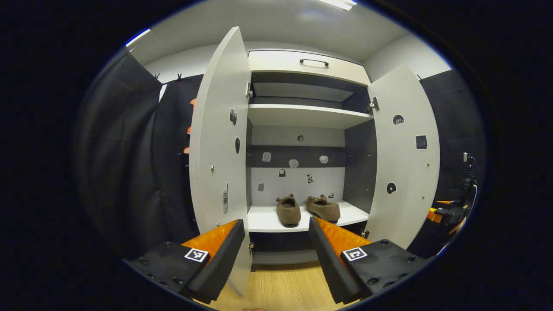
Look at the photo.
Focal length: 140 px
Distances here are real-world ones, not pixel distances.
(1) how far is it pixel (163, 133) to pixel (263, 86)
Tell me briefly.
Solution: Approximately 77.9 cm.
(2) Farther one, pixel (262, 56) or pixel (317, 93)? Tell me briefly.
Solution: Pixel (317, 93), by depth.
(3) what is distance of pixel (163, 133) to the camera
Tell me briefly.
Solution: 72.5 cm.
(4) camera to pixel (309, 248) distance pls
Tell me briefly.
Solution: Roughly 48.9 cm from the viewpoint.
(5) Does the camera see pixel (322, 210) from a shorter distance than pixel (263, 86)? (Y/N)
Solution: Y
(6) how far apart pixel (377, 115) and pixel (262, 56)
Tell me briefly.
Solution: Somewhere around 57.4 cm.
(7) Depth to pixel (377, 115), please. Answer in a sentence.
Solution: I'd estimate 43.1 cm.
